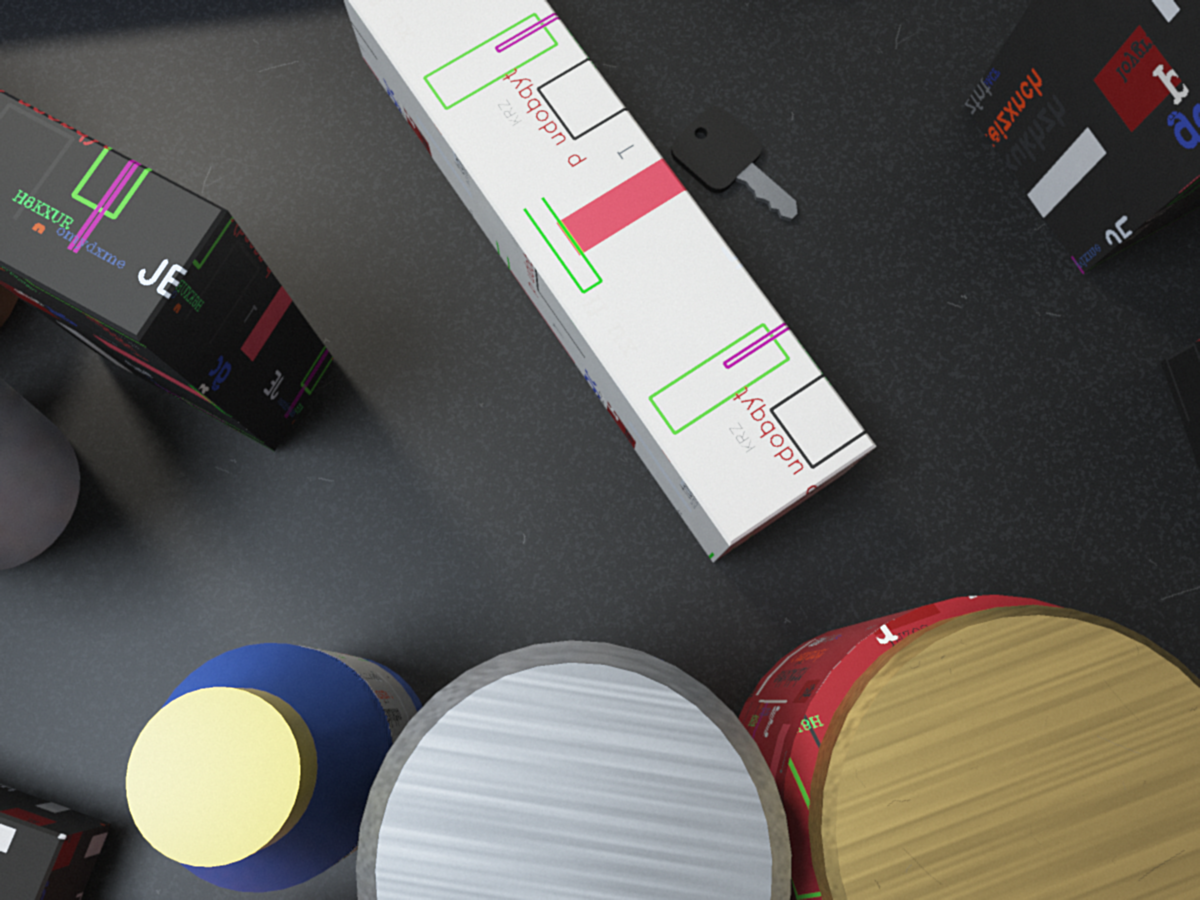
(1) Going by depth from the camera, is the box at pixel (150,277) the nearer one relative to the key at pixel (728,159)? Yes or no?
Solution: yes
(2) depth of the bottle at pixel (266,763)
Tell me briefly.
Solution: 191mm from the camera.
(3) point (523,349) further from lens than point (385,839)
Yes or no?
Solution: yes
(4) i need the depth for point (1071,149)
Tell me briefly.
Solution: Roughly 301mm.
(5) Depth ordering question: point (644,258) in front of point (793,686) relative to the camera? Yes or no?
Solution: no
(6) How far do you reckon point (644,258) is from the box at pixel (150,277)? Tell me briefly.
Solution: About 124mm apart.
